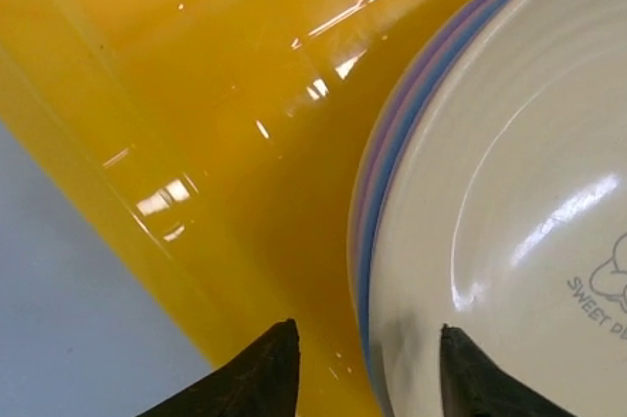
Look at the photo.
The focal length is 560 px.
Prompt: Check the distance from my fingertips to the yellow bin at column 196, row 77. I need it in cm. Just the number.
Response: 10.7

